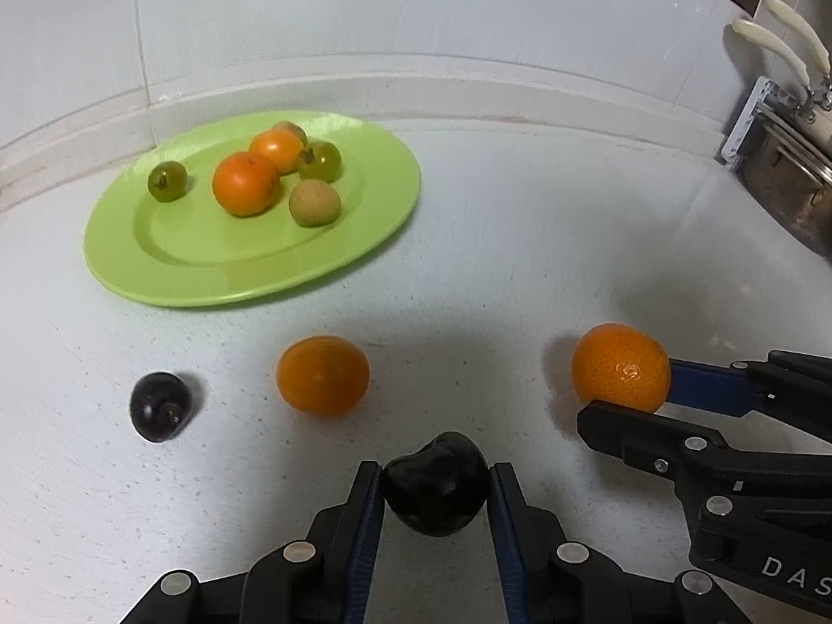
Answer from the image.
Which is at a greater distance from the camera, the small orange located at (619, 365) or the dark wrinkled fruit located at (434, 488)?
The farther one is the small orange.

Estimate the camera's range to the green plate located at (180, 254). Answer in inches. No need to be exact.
8 in, roughly.

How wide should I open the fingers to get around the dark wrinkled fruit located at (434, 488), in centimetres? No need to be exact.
It's about 3 cm across.

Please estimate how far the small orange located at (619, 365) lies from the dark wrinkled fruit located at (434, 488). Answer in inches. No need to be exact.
About 3 in, straight-line.

